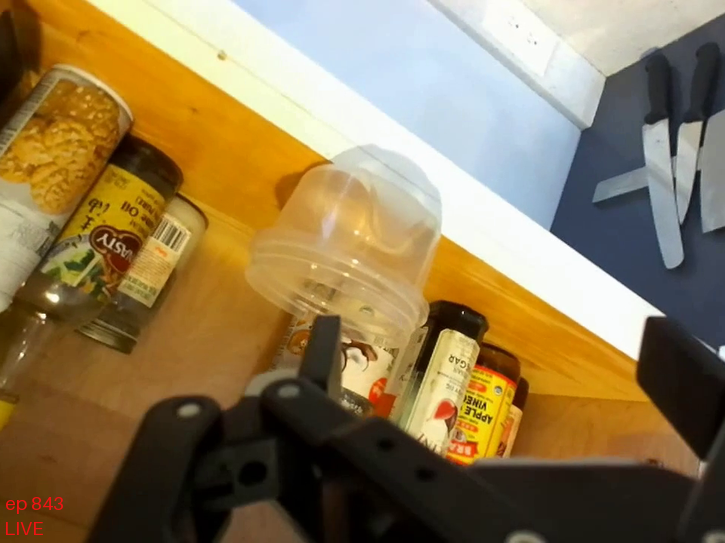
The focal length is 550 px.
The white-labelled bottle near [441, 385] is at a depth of 44.2 centimeters.
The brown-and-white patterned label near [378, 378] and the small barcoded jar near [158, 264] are 21.1 centimeters apart.
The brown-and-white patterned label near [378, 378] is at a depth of 48.1 centimeters.
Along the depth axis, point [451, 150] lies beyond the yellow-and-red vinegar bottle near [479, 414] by 25.3 centimeters.
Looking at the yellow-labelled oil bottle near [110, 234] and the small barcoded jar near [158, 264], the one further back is the small barcoded jar.
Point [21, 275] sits 34.1 centimeters from the camera.
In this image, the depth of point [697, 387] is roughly 12.7 centimeters.
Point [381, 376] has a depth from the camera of 48.2 centimeters.
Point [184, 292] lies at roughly 55.5 centimeters from the camera.
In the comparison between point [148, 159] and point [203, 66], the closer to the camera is point [203, 66].
